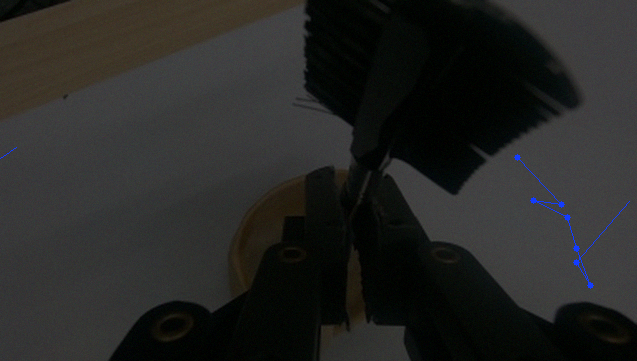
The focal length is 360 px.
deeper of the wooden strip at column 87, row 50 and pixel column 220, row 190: the wooden strip at column 87, row 50
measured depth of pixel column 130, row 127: 23.7 centimeters
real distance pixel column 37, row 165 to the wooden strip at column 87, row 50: 10.6 centimeters
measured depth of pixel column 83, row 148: 22.9 centimeters
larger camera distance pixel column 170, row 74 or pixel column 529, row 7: pixel column 529, row 7
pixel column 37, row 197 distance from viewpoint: 21.7 centimeters
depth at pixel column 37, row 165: 22.2 centimeters
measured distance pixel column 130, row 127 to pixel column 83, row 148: 3.1 centimeters
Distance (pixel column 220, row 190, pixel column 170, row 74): 9.4 centimeters
